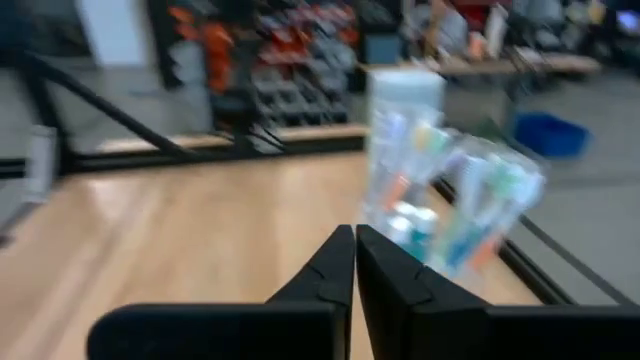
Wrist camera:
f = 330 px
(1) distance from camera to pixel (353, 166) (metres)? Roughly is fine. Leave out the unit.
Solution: 0.7
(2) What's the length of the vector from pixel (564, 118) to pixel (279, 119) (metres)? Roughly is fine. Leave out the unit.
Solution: 3.3
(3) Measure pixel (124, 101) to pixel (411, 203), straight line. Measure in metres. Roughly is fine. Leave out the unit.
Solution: 4.3
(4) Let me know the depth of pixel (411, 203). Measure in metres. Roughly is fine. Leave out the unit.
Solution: 0.4
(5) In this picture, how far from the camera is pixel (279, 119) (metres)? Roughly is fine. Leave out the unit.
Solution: 2.4
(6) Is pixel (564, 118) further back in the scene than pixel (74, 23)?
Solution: no
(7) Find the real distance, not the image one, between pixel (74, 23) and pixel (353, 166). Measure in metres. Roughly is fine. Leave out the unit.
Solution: 5.4
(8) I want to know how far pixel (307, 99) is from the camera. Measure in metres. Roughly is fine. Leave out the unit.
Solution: 2.4
